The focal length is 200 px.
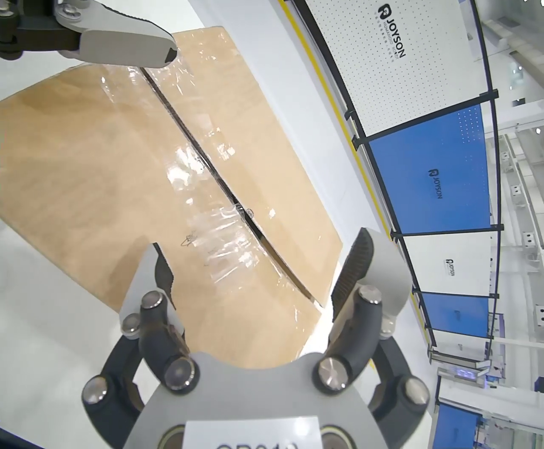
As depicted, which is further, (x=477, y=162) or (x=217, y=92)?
(x=477, y=162)

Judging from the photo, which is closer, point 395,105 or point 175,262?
point 175,262

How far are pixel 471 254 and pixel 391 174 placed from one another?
5.107ft

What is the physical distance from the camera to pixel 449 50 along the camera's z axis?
4.453 ft

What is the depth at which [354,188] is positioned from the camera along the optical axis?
214.0 cm

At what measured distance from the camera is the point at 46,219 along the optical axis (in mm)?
112

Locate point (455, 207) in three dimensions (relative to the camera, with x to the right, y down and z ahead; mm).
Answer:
(2233, -225, 2241)

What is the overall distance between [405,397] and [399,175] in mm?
2829

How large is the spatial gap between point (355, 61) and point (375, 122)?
0.61 metres

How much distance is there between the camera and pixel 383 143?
2162mm

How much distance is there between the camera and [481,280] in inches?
105.31

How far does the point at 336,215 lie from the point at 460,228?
185.3cm

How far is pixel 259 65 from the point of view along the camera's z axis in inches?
53.14

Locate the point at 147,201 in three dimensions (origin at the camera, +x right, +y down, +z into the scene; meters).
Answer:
(-0.081, -0.017, 0.147)

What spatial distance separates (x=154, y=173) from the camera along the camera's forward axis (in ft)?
0.49

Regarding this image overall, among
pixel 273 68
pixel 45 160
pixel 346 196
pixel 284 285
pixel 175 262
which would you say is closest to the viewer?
pixel 45 160

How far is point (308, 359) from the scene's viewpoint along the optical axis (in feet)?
0.21

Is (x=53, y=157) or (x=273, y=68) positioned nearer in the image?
(x=53, y=157)

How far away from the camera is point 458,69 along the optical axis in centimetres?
141.3

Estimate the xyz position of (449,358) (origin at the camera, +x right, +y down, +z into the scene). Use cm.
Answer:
(390.6, 271.1, 399.0)

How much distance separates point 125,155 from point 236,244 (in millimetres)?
110

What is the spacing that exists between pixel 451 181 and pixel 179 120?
2870mm

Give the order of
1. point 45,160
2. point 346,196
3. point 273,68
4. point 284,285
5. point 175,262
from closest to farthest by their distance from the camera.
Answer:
point 45,160 < point 175,262 < point 284,285 < point 273,68 < point 346,196
